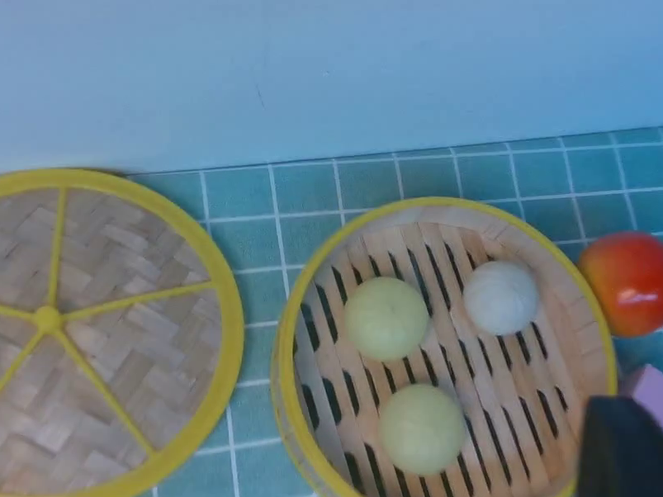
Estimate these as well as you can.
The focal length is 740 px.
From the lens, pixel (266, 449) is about 48.7cm away.
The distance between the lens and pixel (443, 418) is 45.0cm.
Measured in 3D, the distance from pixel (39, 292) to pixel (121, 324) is 5.1cm.
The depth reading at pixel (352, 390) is 48.4cm.
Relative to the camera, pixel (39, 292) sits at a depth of 45.9cm.
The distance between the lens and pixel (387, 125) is 53.0cm.
